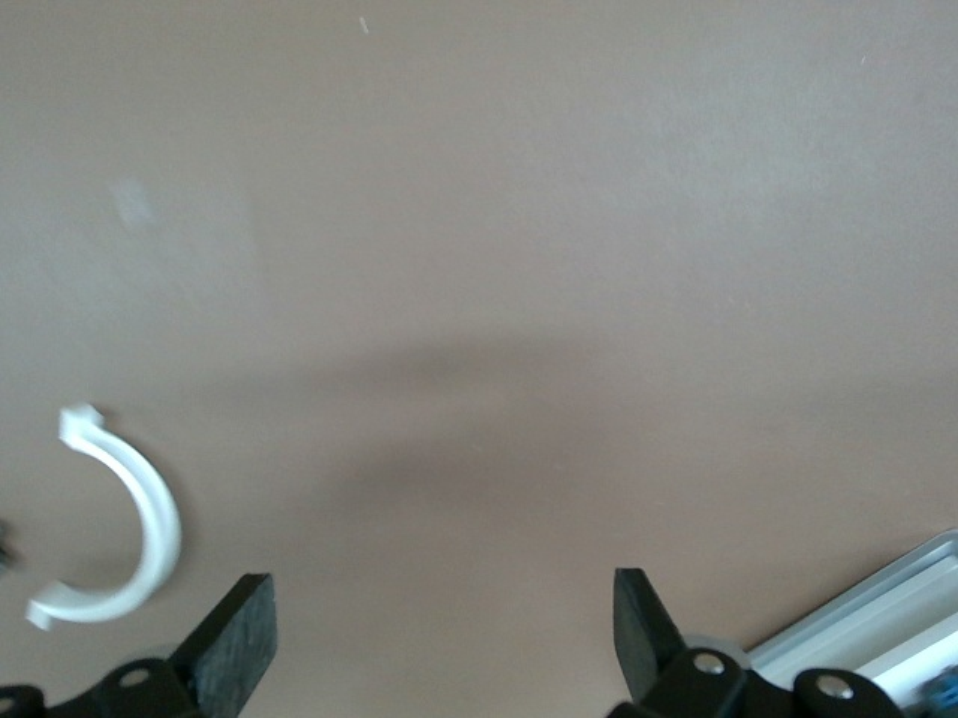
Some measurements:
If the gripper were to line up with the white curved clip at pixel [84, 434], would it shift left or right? Left.
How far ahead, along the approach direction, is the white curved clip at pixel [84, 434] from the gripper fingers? 0.286 m.
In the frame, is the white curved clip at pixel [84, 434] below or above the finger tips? Above.
